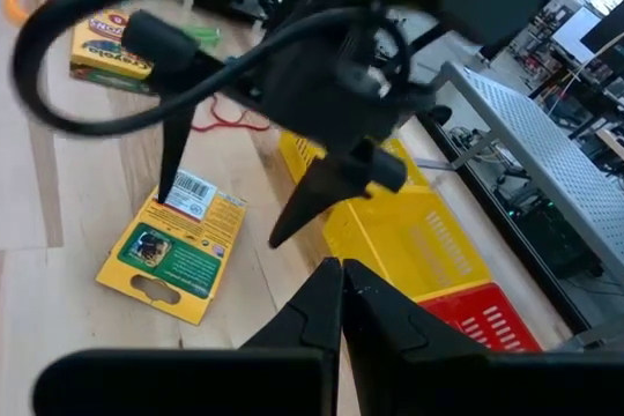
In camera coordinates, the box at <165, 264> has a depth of 0.246 meters.
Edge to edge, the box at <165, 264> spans 0.069 meters.
